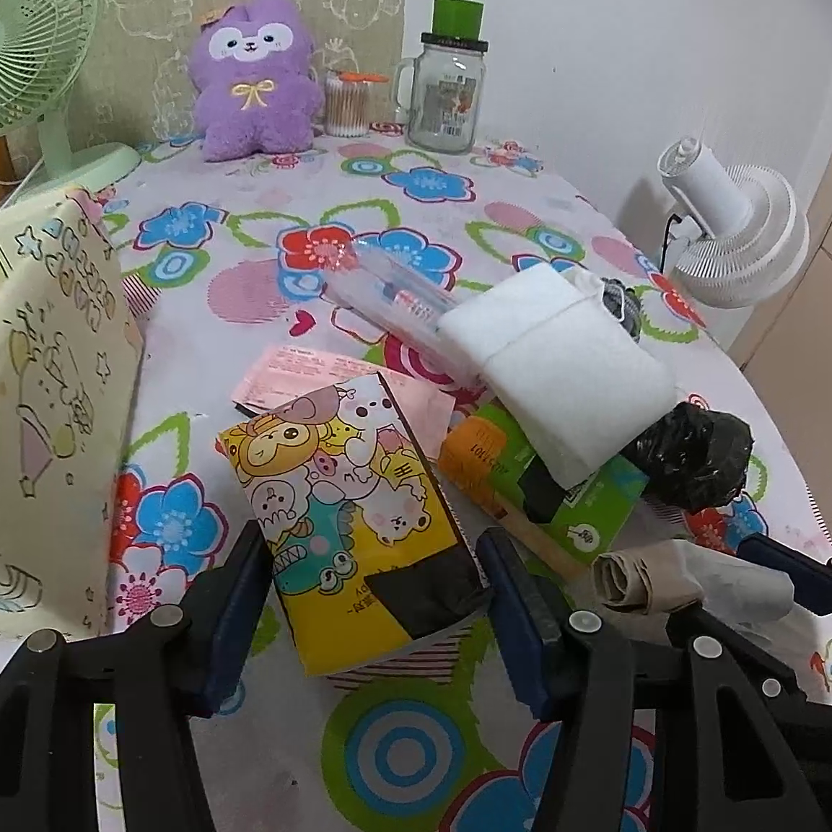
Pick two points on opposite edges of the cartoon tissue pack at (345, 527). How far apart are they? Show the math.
Physical size ≈ 4.4 cm
Opposite edges: (273, 558), (439, 489)
Size in the image = sqrt((439 - 273)^2 + (558 - 489)^2) = 180 px
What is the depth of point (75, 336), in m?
0.128
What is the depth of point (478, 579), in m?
0.100
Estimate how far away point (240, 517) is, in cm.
15.9
